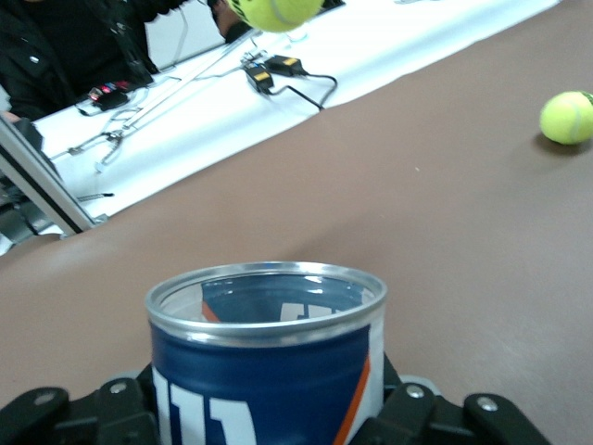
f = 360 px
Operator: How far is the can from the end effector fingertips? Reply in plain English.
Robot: The can is 7.8 cm away.
